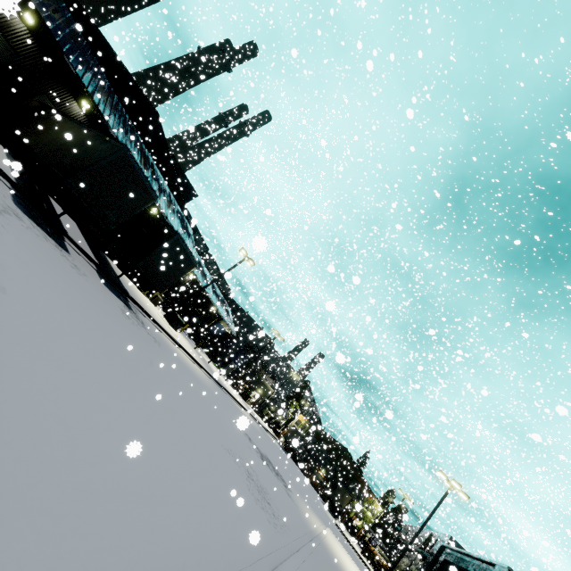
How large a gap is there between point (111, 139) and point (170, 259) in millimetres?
6273

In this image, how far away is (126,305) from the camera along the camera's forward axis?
626 inches

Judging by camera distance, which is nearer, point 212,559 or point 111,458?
point 111,458

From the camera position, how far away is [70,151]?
12.8m

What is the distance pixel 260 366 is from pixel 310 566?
169 feet

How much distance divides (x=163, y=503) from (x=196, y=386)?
42.6 ft

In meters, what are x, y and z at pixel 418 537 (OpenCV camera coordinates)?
(25.34, 47.89, 54.25)

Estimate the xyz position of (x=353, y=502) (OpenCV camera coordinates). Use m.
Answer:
(13.70, 43.61, 57.31)

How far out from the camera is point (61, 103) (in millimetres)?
21172

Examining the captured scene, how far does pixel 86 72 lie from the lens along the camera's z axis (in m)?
18.2

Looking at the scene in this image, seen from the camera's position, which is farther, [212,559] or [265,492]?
[265,492]

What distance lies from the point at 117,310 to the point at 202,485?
8809mm

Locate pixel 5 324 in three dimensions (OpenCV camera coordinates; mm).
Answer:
(-4887, 678, 4988)

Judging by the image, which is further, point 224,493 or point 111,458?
point 224,493

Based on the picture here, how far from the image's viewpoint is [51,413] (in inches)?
173

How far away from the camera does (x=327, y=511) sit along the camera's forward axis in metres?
43.7

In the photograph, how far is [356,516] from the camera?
56188 mm

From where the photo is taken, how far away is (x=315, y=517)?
24703 mm

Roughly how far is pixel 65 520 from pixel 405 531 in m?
90.8

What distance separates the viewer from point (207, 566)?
528 cm

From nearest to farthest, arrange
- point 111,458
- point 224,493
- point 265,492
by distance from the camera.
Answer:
1. point 111,458
2. point 224,493
3. point 265,492

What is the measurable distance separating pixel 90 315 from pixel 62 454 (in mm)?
6352

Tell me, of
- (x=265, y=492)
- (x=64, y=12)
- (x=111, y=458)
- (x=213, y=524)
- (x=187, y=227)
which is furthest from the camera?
(x=187, y=227)
